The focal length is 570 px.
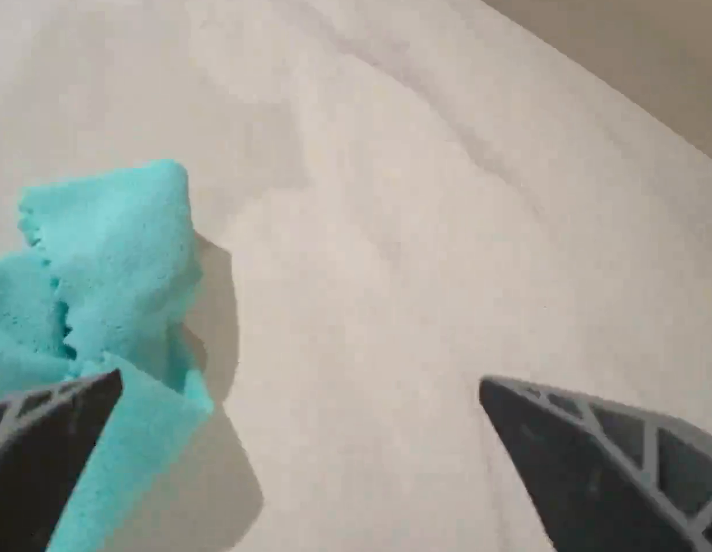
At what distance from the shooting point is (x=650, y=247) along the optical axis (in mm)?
503

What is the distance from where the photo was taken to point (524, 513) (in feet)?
0.905

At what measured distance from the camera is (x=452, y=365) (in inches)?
12.21

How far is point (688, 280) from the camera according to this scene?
499mm

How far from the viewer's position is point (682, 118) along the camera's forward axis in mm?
877

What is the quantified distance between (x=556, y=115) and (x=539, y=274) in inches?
10.45

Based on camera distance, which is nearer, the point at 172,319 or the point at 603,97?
the point at 172,319

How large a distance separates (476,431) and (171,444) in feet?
0.531

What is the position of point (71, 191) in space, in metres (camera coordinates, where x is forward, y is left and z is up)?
(0.236, 0.126, 0.036)

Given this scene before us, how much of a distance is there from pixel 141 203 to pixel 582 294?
12.30 inches

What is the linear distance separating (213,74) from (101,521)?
0.294m

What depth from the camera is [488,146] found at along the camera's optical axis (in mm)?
477

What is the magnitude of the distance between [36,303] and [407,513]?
0.581 feet

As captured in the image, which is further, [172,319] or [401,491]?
[401,491]

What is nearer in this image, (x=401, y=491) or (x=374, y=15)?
(x=401, y=491)

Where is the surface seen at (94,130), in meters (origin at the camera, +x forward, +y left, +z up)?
(0.292, 0.144, 0.080)

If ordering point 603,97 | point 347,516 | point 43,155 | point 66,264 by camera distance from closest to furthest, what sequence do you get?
point 66,264
point 347,516
point 43,155
point 603,97

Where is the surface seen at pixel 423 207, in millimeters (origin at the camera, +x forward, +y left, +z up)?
(383, -47, 46)

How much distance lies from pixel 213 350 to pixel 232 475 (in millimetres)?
56

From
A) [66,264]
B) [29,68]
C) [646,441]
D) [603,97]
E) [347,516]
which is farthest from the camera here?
[603,97]

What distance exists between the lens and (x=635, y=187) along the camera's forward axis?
22.34 inches

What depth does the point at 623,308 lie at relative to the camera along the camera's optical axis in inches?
16.56

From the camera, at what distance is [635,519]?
0.074 meters
